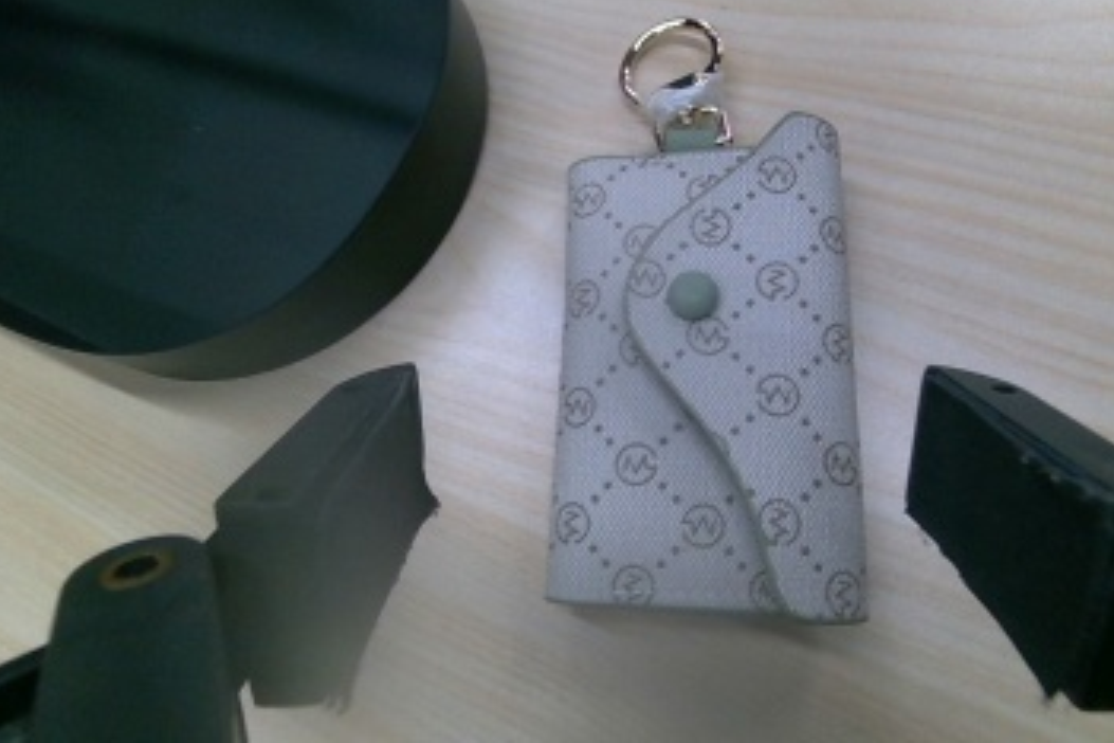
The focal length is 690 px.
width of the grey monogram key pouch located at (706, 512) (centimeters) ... 6
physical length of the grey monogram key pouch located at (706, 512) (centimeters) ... 10
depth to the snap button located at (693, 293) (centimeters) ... 14
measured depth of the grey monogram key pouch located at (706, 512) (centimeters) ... 14
